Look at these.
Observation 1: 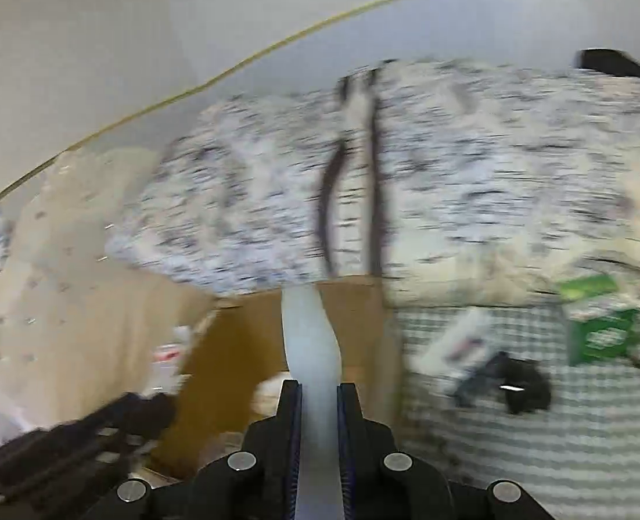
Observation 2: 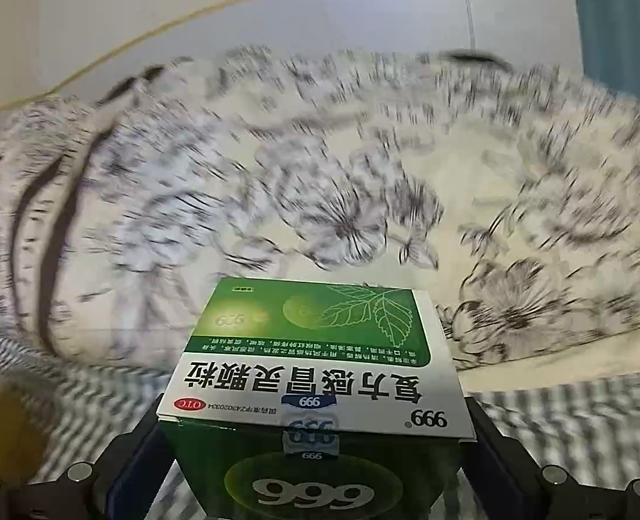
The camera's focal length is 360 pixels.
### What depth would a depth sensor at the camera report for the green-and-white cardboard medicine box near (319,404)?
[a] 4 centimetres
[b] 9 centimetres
b

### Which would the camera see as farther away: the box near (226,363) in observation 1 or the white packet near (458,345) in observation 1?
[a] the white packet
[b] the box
b

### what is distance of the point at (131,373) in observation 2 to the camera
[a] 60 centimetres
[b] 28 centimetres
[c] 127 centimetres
b

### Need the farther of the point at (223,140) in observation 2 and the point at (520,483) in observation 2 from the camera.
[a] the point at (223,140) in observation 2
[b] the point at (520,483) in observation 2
a

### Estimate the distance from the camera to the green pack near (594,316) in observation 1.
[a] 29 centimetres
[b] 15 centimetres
a

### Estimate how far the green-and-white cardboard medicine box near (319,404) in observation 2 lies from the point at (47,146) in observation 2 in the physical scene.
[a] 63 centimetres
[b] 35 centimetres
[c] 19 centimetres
a

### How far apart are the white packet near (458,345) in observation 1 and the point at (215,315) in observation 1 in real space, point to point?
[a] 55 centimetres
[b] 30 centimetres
b

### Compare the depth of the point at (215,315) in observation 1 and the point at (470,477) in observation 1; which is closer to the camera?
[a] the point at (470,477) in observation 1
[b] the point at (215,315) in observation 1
a

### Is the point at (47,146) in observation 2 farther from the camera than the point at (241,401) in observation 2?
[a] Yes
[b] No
a

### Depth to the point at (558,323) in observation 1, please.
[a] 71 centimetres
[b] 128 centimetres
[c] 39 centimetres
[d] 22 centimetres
c

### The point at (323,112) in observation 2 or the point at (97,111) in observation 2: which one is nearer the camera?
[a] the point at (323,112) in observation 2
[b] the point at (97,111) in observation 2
a

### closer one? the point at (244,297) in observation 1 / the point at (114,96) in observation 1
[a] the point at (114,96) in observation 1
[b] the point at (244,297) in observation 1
b

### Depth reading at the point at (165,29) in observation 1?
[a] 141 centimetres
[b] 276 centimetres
a

